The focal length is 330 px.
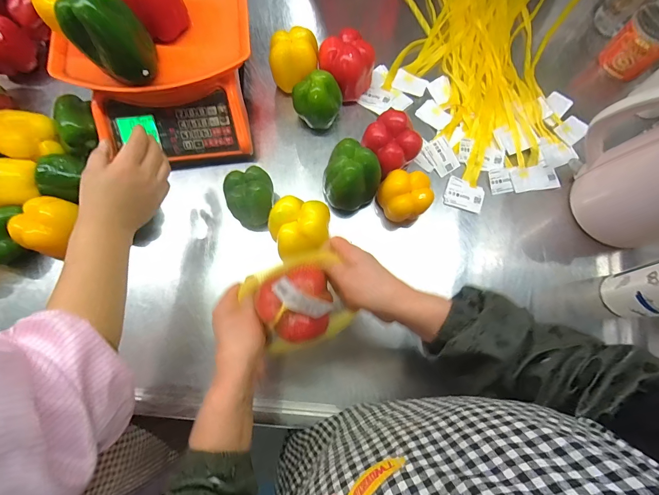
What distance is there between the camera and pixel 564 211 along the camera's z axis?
0.558 m

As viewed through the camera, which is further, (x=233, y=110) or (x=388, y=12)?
(x=388, y=12)

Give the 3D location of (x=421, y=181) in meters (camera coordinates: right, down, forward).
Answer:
(0.140, -0.101, 0.501)

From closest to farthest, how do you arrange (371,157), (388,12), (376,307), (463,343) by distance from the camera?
1. (463,343)
2. (376,307)
3. (371,157)
4. (388,12)

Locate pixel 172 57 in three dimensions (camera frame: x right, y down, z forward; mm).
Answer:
(-236, -285, 493)

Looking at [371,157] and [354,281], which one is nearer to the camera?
[354,281]

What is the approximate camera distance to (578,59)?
0.692 meters

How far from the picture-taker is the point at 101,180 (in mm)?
382

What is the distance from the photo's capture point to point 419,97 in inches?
23.95

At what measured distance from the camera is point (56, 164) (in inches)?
19.83

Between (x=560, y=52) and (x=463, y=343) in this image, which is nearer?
(x=463, y=343)

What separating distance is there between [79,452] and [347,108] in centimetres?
59.9

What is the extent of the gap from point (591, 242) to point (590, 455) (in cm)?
48.4

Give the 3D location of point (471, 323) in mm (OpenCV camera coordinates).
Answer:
(138, 74, 319)

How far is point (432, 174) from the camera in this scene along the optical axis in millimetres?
572

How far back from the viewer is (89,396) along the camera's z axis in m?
0.302

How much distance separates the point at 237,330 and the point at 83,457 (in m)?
0.163

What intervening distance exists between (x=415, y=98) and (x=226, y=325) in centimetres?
51.5

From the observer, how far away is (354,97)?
0.591 m

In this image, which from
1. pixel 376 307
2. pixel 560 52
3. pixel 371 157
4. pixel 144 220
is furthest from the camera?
pixel 560 52

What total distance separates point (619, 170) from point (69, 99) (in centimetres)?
90.2

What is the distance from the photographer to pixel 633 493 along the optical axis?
157 millimetres

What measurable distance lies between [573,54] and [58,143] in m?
1.007
